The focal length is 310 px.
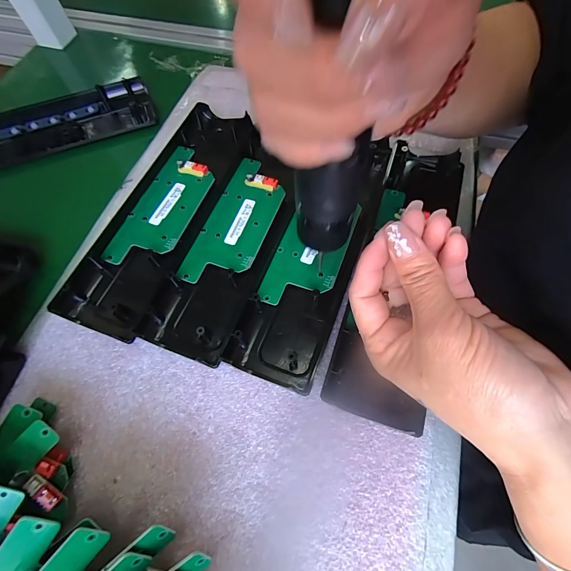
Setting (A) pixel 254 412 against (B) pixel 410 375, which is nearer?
(B) pixel 410 375

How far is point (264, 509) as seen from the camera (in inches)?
7.51

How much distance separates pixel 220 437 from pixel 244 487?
1.34 inches

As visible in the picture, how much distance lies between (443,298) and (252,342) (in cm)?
13.9

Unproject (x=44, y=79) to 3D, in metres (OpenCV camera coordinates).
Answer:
(-0.347, -0.297, 0.446)

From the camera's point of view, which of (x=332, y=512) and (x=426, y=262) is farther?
(x=332, y=512)

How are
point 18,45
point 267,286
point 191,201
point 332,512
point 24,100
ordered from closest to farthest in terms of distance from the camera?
point 332,512
point 267,286
point 191,201
point 24,100
point 18,45

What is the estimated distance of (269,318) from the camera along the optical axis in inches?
9.47

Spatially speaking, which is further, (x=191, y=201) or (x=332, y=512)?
(x=191, y=201)

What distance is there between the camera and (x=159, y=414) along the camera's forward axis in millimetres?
217

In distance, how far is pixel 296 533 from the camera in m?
0.18

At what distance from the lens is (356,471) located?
0.19m

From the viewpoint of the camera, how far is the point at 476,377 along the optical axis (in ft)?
0.42

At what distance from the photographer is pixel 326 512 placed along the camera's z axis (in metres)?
0.18

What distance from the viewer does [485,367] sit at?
12.6 centimetres

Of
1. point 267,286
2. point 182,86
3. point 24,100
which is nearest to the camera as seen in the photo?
point 267,286

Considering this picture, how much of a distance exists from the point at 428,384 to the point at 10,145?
0.47 metres

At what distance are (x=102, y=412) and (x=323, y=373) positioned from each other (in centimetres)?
15.9

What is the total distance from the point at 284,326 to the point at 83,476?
0.17 m

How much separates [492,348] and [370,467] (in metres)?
0.12

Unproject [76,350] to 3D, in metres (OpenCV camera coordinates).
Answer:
(-0.161, 0.050, 0.238)

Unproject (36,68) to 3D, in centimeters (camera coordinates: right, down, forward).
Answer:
(-35.2, -30.6, 43.7)

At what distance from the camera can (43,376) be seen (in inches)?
9.07
